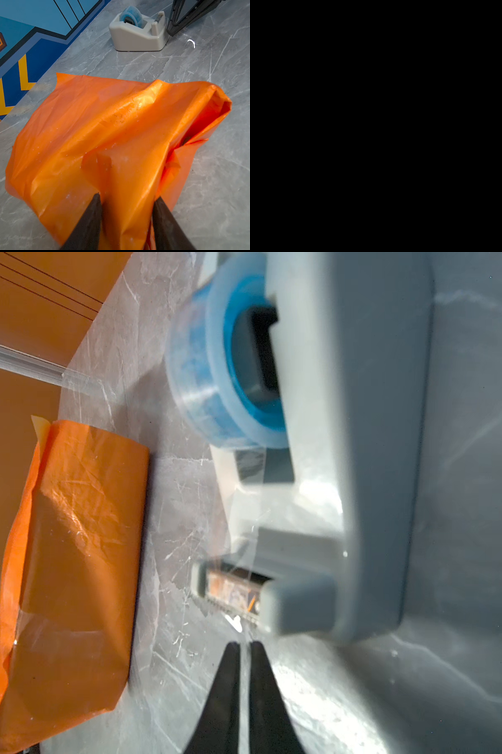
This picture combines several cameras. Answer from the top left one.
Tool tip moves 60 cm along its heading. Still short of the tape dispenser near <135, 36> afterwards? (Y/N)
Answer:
N
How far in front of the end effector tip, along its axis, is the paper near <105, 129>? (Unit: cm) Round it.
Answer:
about 5 cm
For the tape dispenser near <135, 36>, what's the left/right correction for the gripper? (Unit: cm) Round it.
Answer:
right by 2 cm
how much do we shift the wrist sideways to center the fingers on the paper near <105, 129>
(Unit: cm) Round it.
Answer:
left by 2 cm
